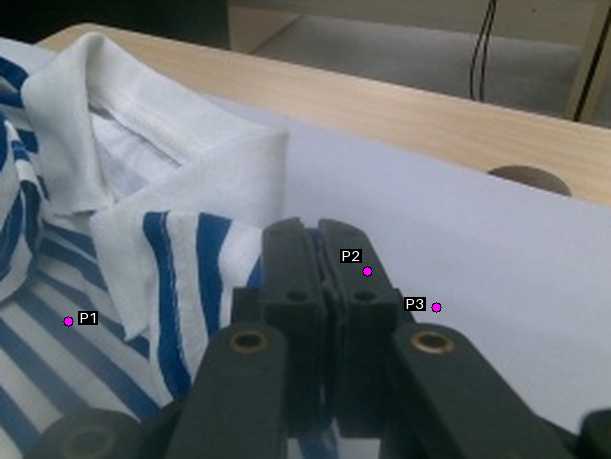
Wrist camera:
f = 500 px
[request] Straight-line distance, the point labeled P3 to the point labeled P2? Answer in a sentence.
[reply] The vector from the point labeled P3 to the point labeled P2 has a length of 14.1 cm.
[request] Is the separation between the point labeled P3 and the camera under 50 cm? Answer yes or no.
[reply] Yes
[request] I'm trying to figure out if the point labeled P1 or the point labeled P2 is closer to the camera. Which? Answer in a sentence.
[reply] Between the point labeled P2 and the point labeled P1, the nearer to the camera turns out to be the point labeled P2.
